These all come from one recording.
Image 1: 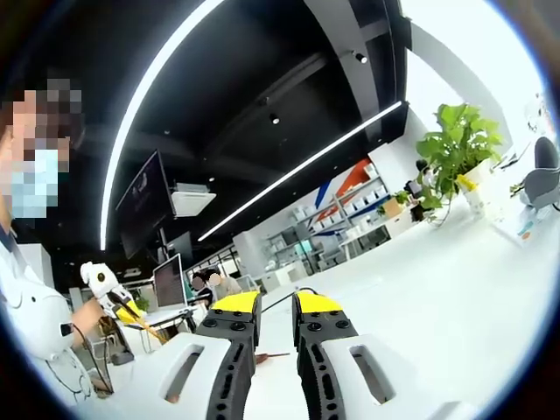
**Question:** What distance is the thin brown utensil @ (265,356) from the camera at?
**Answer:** Close to 0.26 m.

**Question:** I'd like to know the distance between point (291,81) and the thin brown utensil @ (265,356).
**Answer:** About 2.80 m, straight-line.

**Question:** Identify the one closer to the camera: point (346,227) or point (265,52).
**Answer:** Closer: point (265,52)

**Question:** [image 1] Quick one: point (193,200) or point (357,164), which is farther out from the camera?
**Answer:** I'd go with point (357,164).

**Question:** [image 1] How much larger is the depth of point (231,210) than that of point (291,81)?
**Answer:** Point (231,210) sits 2.66 m further back.

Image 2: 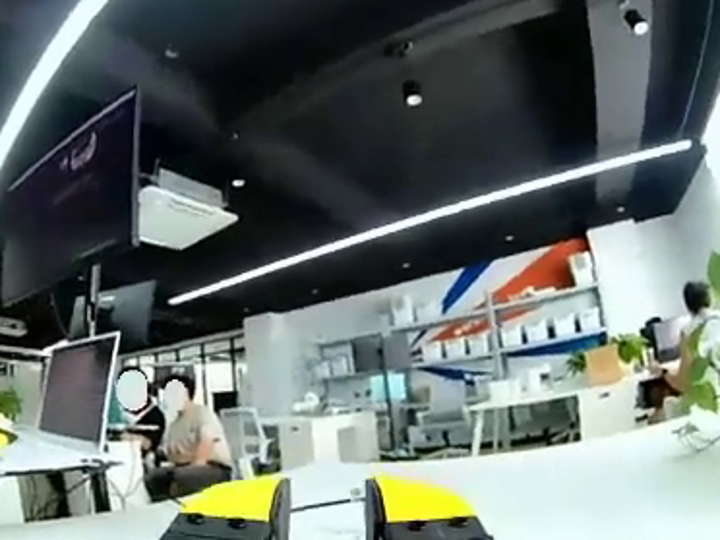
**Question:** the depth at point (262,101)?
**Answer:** About 2.65 m from the camera.

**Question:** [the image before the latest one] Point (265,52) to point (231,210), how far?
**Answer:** Somewhere around 3.87 m.

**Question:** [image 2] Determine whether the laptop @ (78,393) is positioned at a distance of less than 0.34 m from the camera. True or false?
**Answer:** False.

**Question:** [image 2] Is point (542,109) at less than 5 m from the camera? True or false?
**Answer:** True.

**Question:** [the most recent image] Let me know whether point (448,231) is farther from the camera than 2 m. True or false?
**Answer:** True.

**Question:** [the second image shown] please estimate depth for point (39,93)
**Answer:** Depth: 1.57 m.

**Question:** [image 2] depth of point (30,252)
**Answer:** I'd estimate 0.75 m.

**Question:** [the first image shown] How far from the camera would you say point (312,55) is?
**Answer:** 1.78 m, roughly.

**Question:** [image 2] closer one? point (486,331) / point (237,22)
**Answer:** Point (237,22) is closer.

